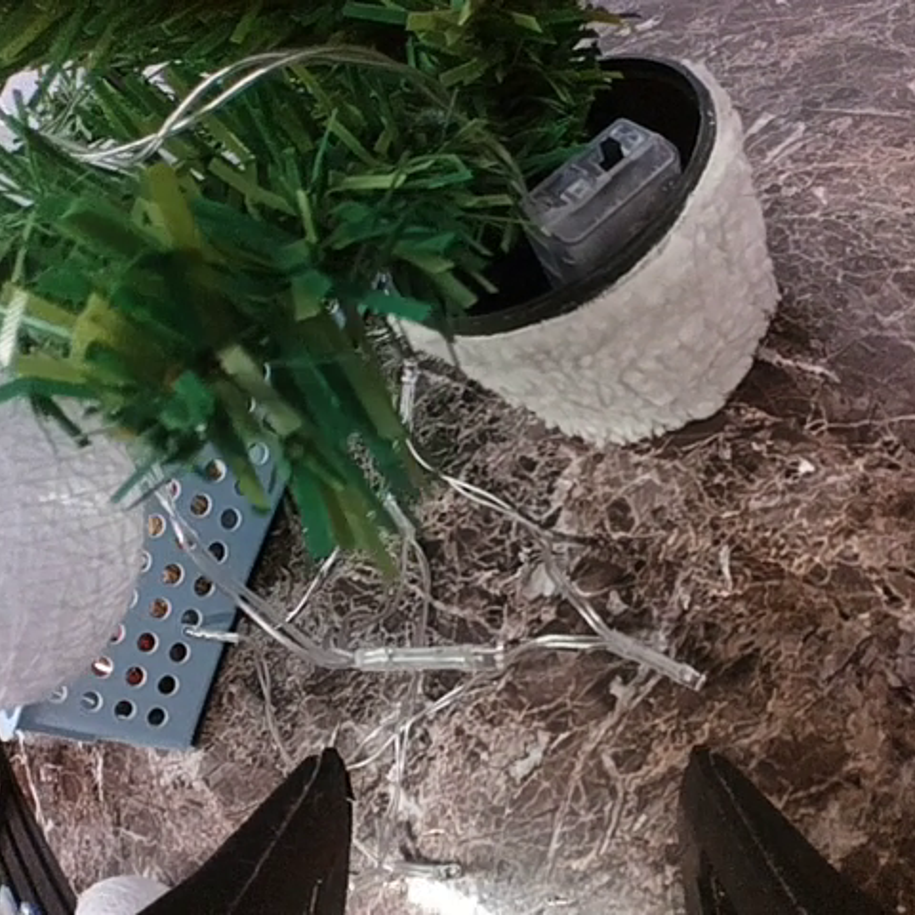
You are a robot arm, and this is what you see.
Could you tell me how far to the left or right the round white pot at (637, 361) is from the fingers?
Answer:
0.027 m right
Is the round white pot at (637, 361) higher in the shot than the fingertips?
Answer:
yes
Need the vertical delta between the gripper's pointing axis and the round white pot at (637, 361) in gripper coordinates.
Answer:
0.045 m up
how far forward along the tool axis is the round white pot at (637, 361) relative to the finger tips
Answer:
0.076 m
